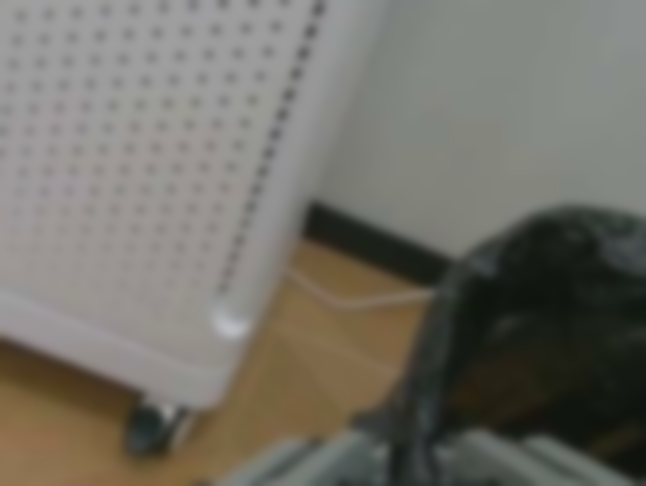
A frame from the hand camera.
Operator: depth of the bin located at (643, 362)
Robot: ~25.0 cm
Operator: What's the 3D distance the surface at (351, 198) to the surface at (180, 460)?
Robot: ~47.5 cm
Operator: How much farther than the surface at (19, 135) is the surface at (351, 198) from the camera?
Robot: ~45.9 cm
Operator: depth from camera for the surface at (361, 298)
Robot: ~89.6 cm
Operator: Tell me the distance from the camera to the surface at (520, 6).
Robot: ~80.2 cm
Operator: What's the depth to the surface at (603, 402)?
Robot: ~25.7 cm
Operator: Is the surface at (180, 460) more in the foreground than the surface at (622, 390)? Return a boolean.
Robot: False
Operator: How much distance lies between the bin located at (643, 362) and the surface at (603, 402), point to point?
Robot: ~2.2 cm
